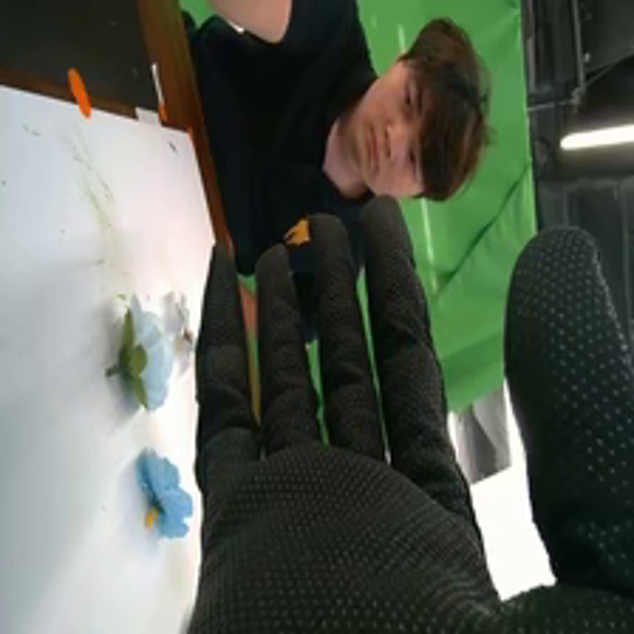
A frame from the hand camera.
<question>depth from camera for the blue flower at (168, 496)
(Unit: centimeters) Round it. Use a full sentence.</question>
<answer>In camera coordinates, the blue flower at (168, 496) has a depth of 23cm.</answer>
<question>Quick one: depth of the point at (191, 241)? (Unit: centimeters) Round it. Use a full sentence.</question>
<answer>The point at (191, 241) has a depth from the camera of 37cm.</answer>
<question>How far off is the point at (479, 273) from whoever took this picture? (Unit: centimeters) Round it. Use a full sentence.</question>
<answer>The point at (479, 273) lies at roughly 138cm from the camera.</answer>
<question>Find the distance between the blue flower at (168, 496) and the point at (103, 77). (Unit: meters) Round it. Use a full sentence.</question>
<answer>A string stretched from the blue flower at (168, 496) to the point at (103, 77) would measure 0.20m.</answer>
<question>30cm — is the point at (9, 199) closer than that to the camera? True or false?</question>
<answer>True</answer>
